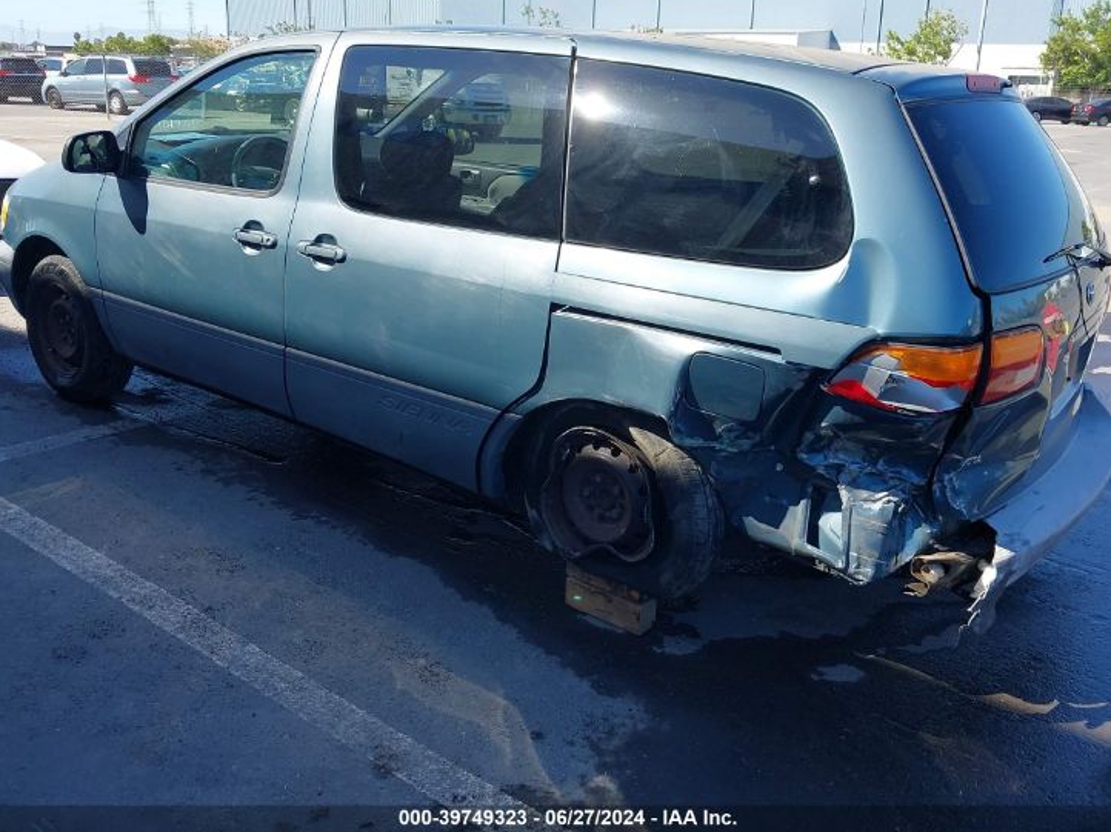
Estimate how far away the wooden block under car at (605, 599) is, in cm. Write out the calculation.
Edges: (564, 585), (655, 622)
Actual size: about 33.6 cm
Apparent size = sqrt((655 - 564)^2 + (622 - 585)^2) = 98 px
Focal length: about 1020 px
Distance from the camera = focal length * actual size / apparent size = 1020 * 33.6 / 98 = 349.7 cm
